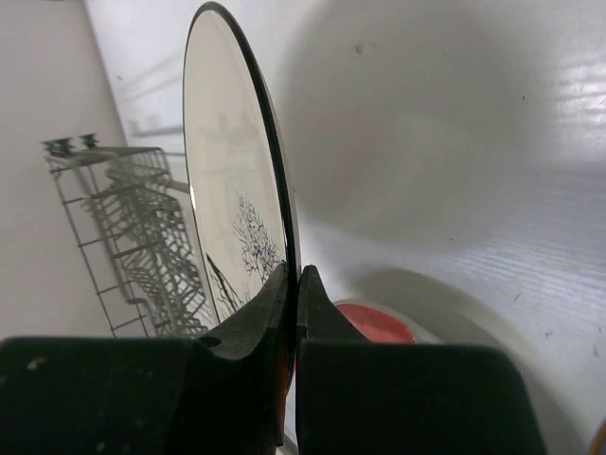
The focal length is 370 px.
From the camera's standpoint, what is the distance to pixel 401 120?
0.213m

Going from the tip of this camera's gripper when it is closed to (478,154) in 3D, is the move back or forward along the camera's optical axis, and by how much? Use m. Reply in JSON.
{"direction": "forward", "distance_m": 0.034}

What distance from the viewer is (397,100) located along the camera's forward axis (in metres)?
0.211

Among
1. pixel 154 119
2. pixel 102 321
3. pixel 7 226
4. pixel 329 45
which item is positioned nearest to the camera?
pixel 329 45

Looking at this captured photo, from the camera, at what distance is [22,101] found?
0.642 m

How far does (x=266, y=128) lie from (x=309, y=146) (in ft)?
0.509

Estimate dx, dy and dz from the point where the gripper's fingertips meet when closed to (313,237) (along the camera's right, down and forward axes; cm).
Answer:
(0.8, -0.8, 17.2)

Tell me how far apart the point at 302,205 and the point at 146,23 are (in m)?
0.348

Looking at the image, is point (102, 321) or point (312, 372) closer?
point (312, 372)

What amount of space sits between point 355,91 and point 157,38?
345 millimetres

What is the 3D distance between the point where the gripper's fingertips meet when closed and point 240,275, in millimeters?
105

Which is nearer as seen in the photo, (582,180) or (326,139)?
(582,180)

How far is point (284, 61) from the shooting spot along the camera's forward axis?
278 mm

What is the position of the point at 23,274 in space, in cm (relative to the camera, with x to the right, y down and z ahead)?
(-53.7, 9.2, 68.4)

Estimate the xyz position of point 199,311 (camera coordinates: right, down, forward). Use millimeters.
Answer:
(-142, 110, 472)

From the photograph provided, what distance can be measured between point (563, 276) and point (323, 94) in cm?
18.0

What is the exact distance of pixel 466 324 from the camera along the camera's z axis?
22.2 centimetres

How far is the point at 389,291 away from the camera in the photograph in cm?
26.7

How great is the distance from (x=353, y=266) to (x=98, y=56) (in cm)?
69.8

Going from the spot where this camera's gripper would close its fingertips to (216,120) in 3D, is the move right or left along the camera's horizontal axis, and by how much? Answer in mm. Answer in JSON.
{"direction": "left", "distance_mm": 49}

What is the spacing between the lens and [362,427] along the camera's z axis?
0.029m

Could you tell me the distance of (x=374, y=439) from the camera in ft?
0.094

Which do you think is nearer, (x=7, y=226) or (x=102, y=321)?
(x=7, y=226)

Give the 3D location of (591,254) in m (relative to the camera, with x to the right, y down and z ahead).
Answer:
(0.120, 0.013, 0.158)

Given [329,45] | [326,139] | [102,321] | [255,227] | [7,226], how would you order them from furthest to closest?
[102,321], [7,226], [326,139], [329,45], [255,227]

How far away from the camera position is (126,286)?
31.32 inches

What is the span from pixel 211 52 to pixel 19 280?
0.724 metres
